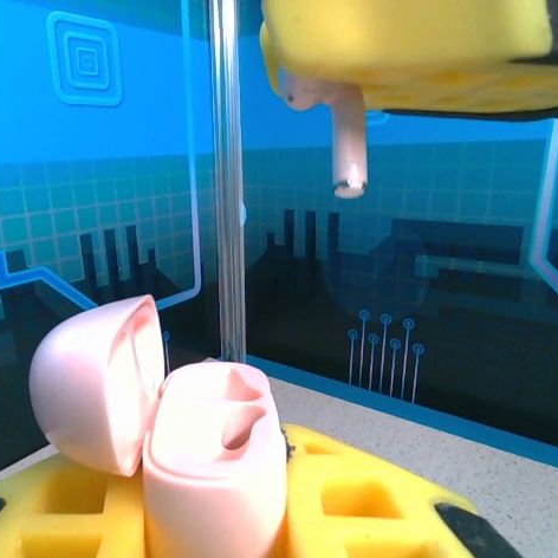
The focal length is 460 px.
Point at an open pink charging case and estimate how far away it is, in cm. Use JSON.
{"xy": [218, 449], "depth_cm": 6.5}
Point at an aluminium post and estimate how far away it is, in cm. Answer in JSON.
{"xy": [226, 177], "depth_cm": 86.8}
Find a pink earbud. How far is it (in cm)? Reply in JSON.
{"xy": [350, 147], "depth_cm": 8.2}
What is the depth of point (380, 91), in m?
0.083
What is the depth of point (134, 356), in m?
0.075
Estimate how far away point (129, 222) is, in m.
0.738
